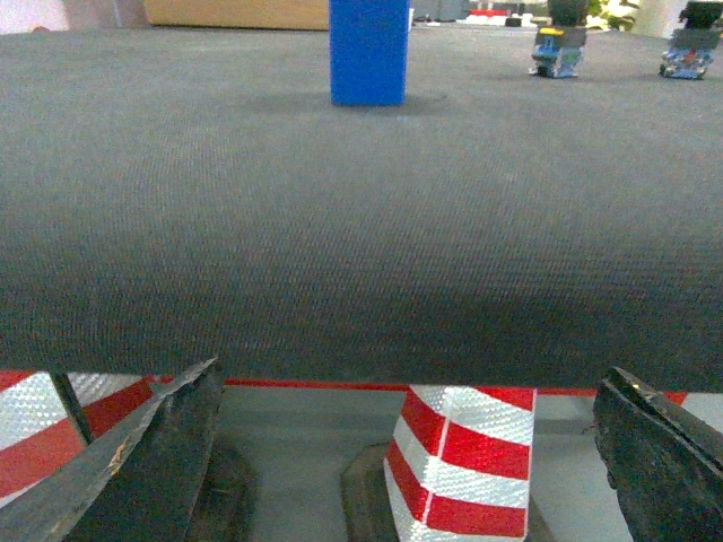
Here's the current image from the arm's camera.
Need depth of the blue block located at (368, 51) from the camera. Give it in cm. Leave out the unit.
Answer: 25.2
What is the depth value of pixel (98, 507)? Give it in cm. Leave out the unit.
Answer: 6.2
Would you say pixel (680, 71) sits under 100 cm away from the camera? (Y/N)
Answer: Y
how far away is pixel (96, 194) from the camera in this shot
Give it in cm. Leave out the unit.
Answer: 17.3
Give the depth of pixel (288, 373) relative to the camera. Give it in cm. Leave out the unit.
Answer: 16.5
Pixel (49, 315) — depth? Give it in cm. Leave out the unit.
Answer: 15.3
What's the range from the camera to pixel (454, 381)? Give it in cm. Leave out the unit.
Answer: 16.7
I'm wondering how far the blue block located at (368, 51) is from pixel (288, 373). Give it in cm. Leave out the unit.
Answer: 18.5
